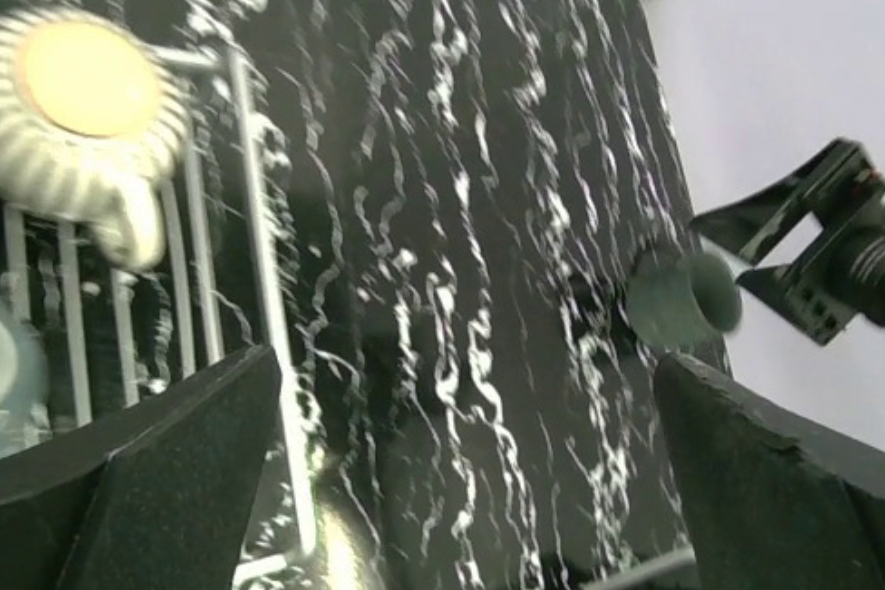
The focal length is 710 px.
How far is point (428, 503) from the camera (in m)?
0.527
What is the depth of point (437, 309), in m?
0.583
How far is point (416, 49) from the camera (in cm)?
64.9
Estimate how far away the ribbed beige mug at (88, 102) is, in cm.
34.3
